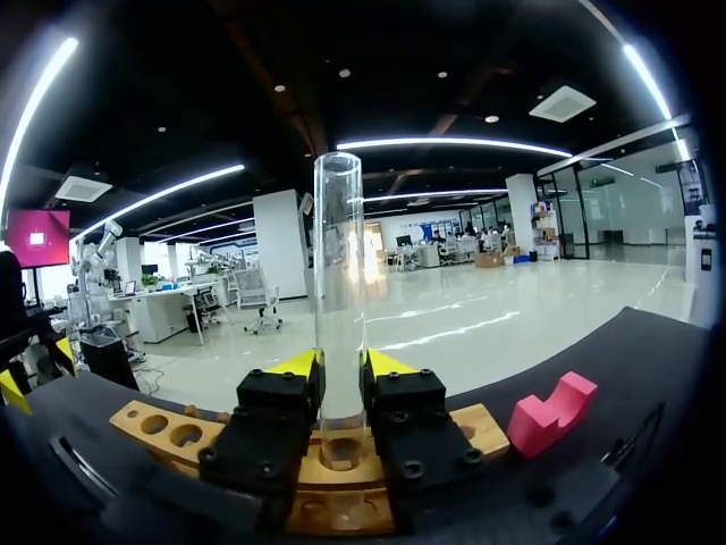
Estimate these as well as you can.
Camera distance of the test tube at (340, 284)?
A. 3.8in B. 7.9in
A
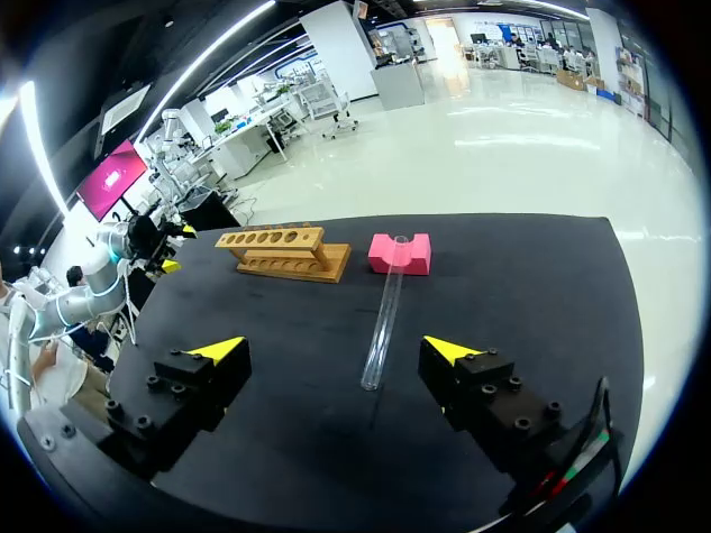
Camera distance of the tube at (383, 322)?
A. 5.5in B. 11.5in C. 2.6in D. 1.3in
B
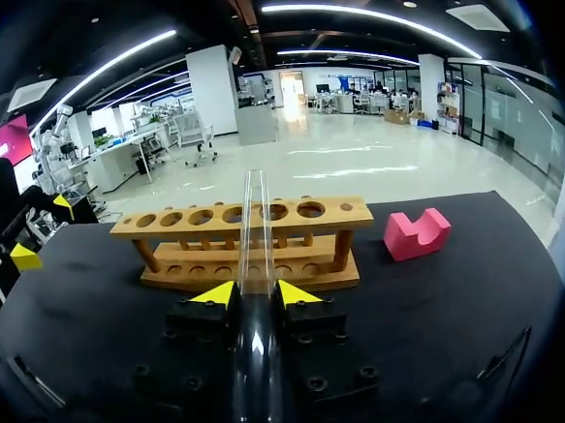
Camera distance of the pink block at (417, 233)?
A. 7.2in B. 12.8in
A
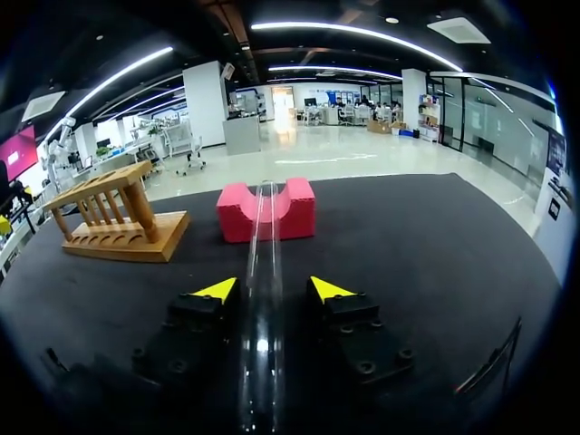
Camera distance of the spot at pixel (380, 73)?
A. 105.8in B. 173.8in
B
